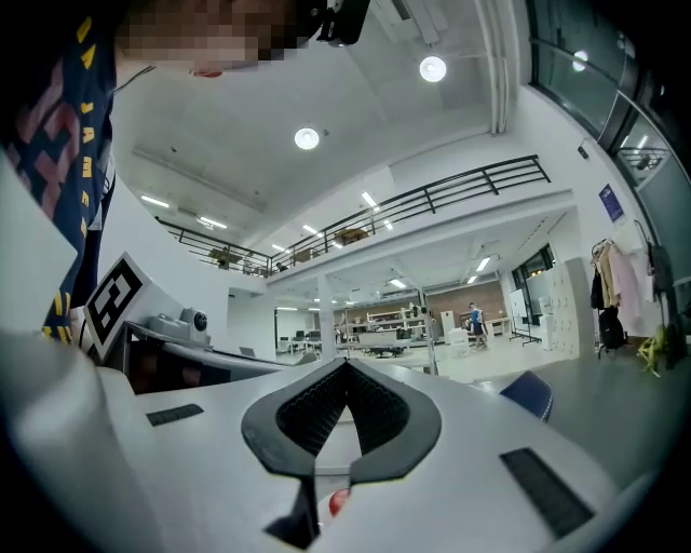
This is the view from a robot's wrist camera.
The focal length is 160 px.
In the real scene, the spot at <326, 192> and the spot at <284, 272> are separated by 8.4 ft, point to point.
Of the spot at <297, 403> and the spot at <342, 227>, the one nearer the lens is the spot at <297, 403>.
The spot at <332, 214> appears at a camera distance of 17.0 ft.
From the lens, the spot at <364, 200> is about 15.3 ft away.
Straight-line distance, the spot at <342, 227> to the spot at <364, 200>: 5.0 ft.
